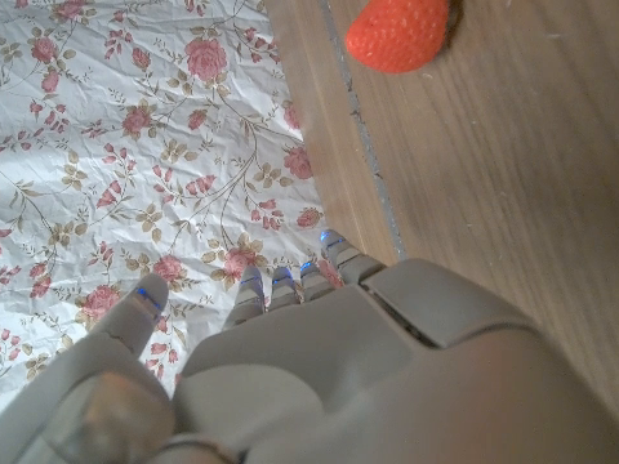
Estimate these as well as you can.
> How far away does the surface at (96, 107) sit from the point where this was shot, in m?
0.519 m
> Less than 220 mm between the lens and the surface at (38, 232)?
no
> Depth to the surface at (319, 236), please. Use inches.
20.7 in
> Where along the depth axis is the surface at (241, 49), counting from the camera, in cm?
56.3 cm
